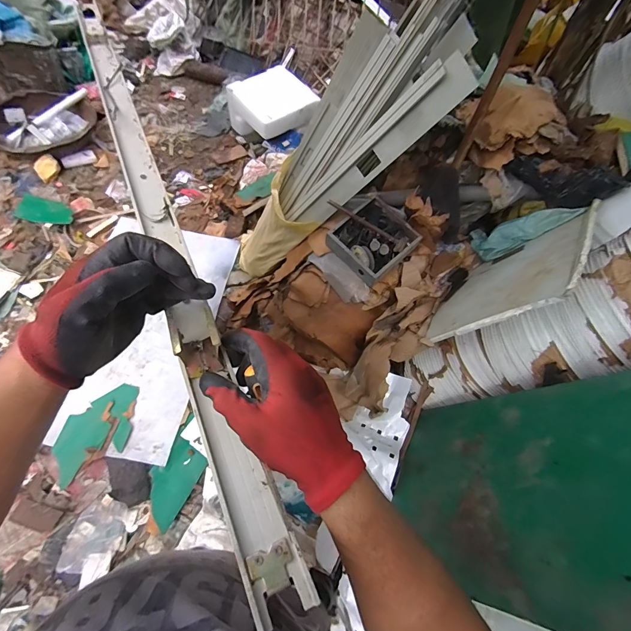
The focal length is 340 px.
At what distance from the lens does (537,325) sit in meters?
1.087

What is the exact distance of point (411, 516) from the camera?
116.8cm

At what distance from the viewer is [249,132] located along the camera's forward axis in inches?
97.09

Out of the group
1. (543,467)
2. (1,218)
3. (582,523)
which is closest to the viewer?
(582,523)

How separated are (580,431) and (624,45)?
1.420 metres

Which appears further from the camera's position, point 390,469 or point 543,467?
point 390,469

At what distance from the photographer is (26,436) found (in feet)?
0.935

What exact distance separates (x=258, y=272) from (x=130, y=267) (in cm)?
142.2

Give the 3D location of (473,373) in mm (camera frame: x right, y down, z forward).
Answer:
(578, 214, 1273)

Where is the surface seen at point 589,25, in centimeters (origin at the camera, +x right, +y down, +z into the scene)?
(91.1, -96.6, 120.9)

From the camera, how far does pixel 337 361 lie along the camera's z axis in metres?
1.459

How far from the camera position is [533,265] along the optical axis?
3.623 feet

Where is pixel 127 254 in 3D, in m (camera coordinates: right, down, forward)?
(-0.157, -0.050, 0.284)

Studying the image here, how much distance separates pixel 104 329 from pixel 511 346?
3.955 ft

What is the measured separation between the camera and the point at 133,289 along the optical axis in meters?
0.276

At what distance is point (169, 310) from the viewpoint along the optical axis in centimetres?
36.1

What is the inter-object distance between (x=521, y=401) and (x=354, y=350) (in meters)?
0.578

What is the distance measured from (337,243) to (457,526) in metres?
0.983

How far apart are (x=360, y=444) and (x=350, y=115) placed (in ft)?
3.884

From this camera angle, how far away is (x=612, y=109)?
1317 millimetres

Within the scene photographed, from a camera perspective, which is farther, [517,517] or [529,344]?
[529,344]

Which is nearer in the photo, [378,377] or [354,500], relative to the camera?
[354,500]

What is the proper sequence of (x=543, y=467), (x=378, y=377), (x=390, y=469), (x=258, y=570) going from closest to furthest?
(x=258, y=570)
(x=543, y=467)
(x=378, y=377)
(x=390, y=469)
